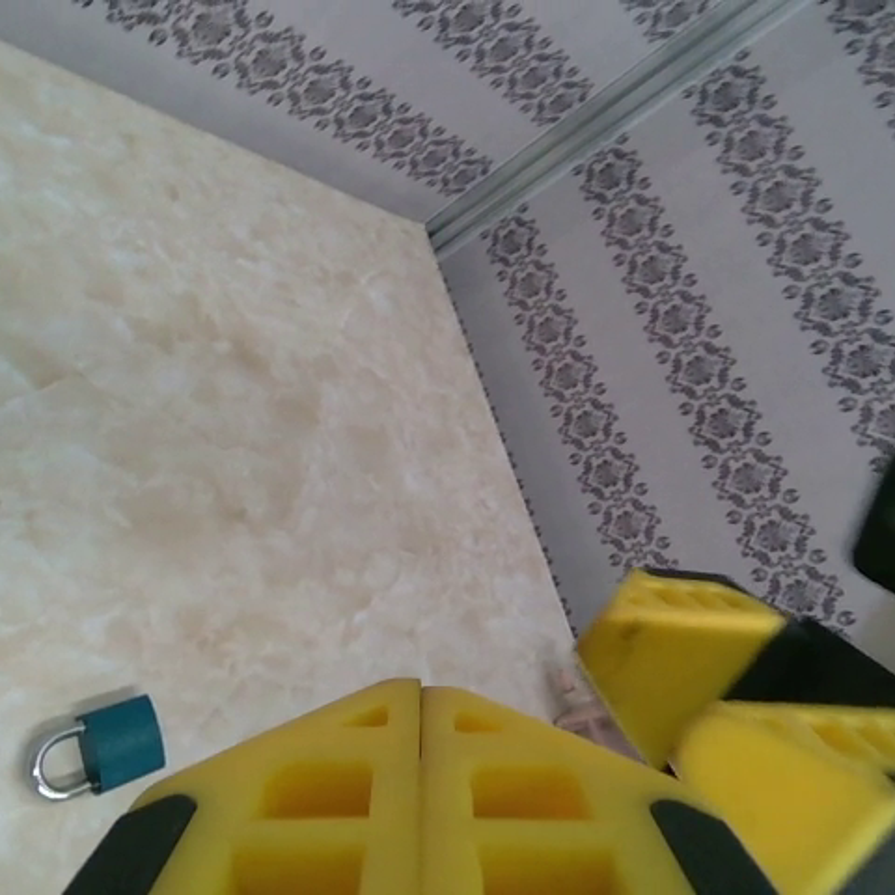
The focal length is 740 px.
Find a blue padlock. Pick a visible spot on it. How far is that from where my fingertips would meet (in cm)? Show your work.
Where the fingertips would meet: pixel (422, 721), depth ~ 9.4 cm
Blue padlock: pixel (120, 737), depth ~ 34.6 cm
Ahead = object depth - fingertip depth = 34.6 - 9.4 = 25.2 cm
Right of the fingertips ~ -14.1 cm
Down from the fingertips ~ 10.1 cm
Distance = sqrt(ahead**2 + right**2 + down**2) = sqrt(25.2**2 + (-14.1)**2 + 10.1**2) = 30.6 cm
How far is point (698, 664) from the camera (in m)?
0.20
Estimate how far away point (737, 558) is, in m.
0.72
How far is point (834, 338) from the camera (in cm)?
67.3
